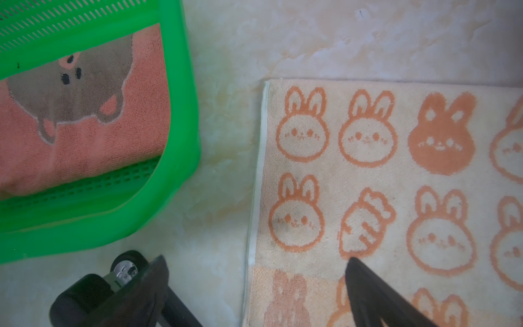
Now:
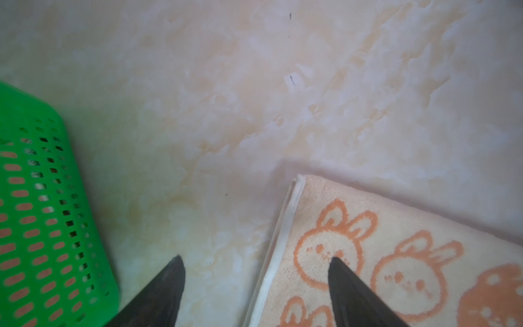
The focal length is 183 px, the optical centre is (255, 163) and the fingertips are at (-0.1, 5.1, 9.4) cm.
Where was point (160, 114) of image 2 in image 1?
[254, 29]
